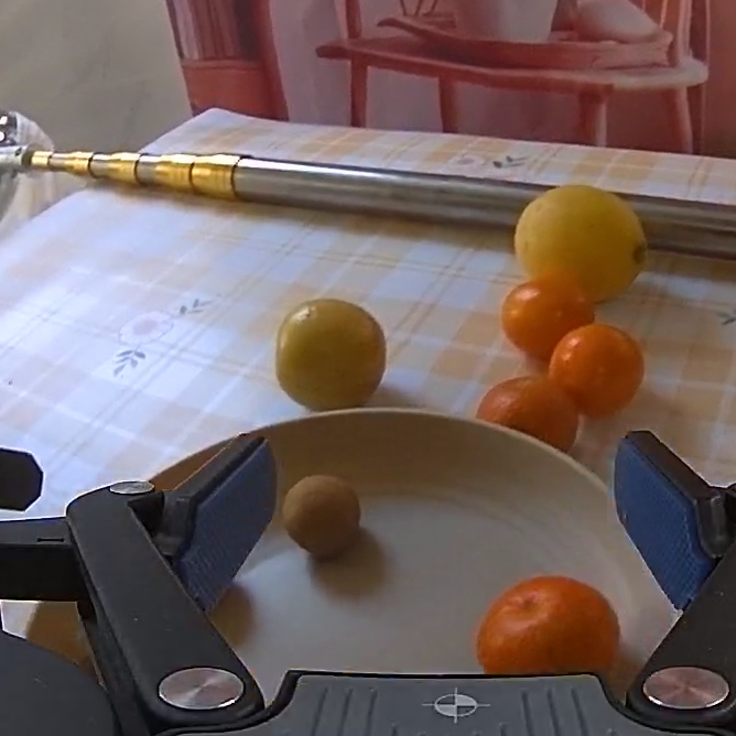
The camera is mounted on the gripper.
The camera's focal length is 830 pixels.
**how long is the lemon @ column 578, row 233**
About 2.4 inches

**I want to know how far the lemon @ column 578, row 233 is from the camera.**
About 14.4 inches

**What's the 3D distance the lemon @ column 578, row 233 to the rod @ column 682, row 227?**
About 2.7 inches

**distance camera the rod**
About 15.8 inches

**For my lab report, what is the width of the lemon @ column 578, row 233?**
About 1.7 inches

